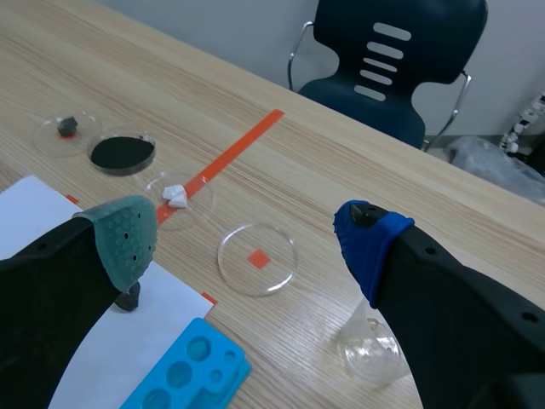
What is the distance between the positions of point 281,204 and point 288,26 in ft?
3.026

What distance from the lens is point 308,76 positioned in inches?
50.42

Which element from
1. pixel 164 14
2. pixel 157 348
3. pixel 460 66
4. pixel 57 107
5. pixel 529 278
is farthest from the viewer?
pixel 164 14

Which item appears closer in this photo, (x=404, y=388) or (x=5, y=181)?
(x=404, y=388)

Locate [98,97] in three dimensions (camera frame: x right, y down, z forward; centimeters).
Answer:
(-28.9, -17.0, 53.2)

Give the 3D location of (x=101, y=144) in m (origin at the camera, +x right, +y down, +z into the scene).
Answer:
(-0.248, -0.082, 0.466)

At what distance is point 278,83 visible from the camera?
4.317 ft

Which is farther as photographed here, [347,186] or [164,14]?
[164,14]

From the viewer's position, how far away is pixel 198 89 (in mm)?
572

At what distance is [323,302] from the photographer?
0.362 meters

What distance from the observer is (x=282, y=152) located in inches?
19.61

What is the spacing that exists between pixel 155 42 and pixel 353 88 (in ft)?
2.316

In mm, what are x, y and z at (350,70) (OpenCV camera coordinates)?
(243, -443, 1109)

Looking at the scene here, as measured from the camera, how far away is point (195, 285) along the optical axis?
358 mm

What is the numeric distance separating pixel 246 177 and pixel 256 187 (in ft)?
0.070

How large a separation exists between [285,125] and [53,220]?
0.347m

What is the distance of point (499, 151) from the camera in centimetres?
153.0

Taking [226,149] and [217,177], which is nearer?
[217,177]

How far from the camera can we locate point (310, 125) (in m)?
0.544

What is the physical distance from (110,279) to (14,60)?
0.672m

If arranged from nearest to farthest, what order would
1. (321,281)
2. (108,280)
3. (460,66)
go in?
(108,280) < (321,281) < (460,66)

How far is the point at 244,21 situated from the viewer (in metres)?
1.147

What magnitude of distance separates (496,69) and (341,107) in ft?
2.648
